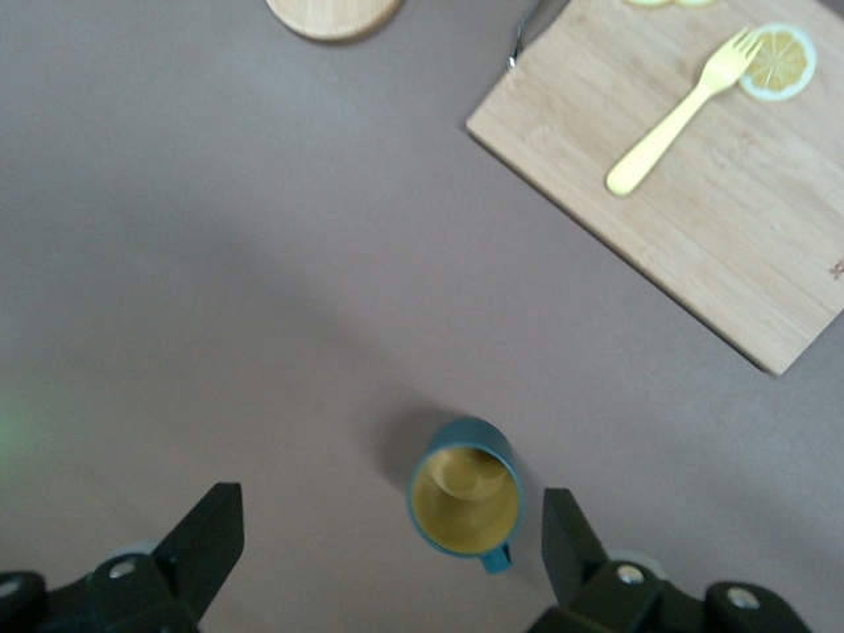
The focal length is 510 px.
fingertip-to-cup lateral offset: 44 millimeters right
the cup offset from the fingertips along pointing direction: 283 millimeters
